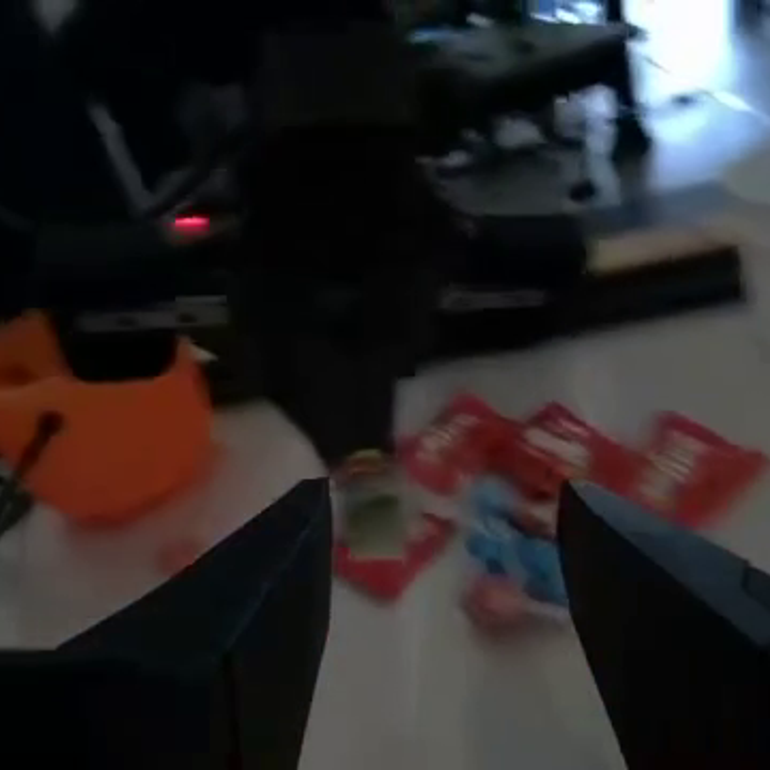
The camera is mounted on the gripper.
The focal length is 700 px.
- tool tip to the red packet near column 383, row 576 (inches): 12.1
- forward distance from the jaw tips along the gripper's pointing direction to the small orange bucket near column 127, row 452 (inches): 14.1
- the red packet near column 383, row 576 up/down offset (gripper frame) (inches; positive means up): -7.4
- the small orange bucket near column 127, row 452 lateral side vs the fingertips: left
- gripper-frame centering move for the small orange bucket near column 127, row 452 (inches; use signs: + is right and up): [-7.8, -6.4]
